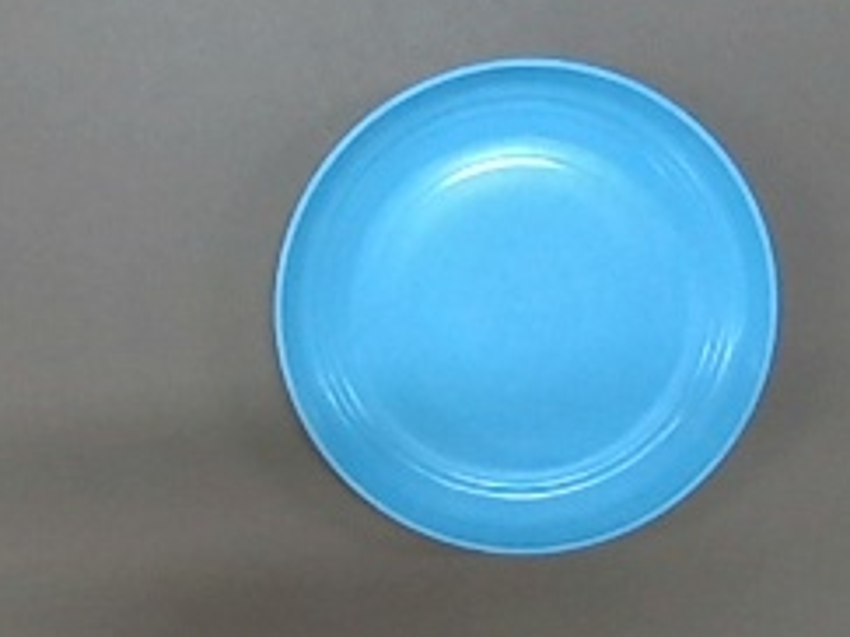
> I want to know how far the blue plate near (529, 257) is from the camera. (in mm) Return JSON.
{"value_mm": 551}
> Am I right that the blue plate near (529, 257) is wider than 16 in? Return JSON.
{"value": false}
